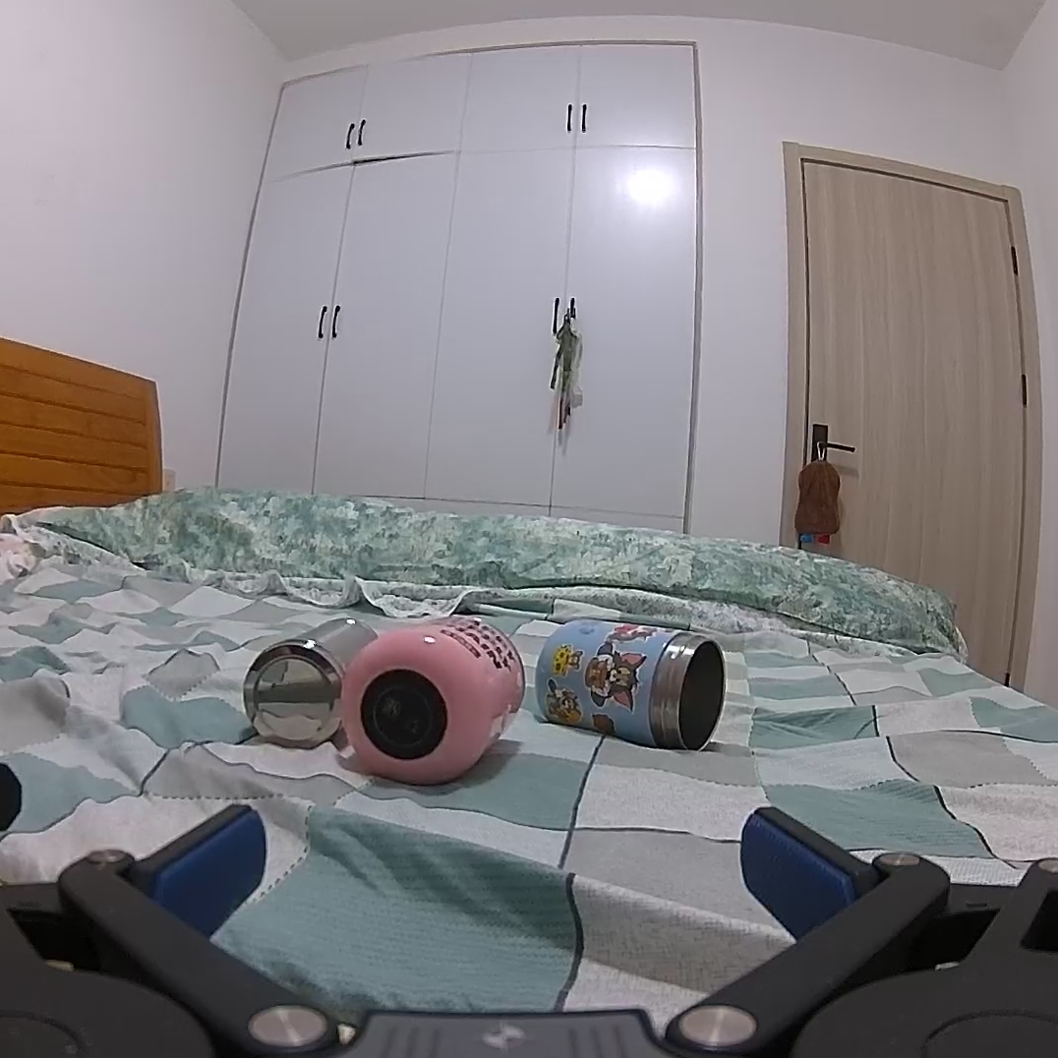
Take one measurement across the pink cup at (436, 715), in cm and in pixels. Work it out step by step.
Physical size ≈ 7.7 cm
Edges: (419, 627), (450, 781)
Apparent size = √((450 − 419)² + (781 − 627)²) = 157 px
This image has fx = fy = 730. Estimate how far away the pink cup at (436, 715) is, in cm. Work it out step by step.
Distance from the camera = focal length × physical size / apparent size = 730 × 7.7 / 157 = 35.8 cm
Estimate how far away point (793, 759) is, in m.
0.42
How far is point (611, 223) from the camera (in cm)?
213.1
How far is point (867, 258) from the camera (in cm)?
195.4
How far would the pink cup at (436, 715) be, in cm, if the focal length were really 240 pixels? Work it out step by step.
Distance from the camera = focal length × physical size / apparent size = 240 × 7.7 / 157 = 11.8 cm
